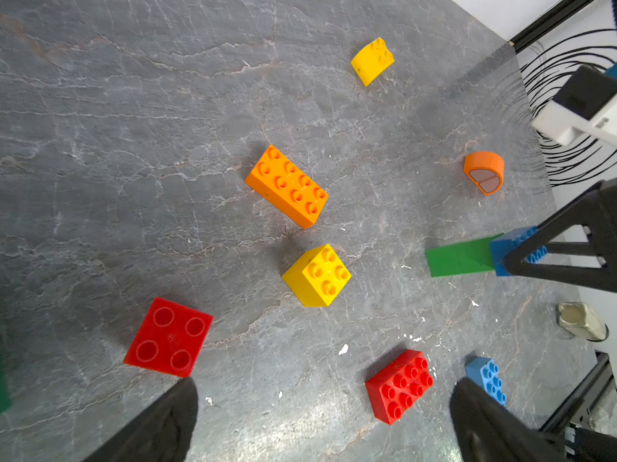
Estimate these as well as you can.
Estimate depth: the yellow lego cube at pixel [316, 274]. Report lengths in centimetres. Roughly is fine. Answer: 19
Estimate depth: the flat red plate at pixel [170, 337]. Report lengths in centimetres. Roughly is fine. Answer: 14
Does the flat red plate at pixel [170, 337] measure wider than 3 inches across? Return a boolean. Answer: false
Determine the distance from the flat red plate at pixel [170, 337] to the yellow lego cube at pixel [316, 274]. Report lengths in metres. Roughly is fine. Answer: 0.09
